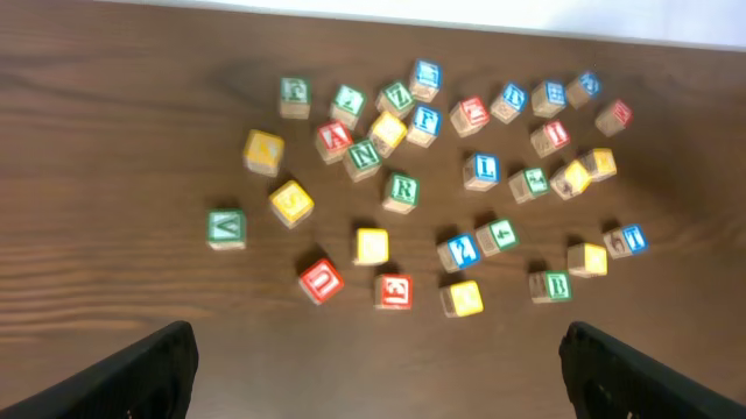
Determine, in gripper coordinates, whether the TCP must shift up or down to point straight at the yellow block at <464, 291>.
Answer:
Down
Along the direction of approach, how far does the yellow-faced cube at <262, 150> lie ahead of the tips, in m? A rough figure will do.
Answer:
0.29 m
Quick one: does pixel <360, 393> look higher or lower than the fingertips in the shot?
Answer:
Lower
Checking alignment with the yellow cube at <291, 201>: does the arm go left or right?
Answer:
Left
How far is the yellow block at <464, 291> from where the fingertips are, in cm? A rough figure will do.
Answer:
31 cm
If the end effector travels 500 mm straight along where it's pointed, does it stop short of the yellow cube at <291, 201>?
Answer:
Nope
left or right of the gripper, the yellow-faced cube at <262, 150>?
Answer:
Left
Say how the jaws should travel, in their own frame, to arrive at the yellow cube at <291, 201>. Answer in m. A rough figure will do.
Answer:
Left by 0.08 m; down by 0.08 m; forward by 0.26 m
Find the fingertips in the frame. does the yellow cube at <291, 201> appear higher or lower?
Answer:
Higher
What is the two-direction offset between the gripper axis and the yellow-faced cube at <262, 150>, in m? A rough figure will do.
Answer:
Left by 0.11 m; down by 0.04 m
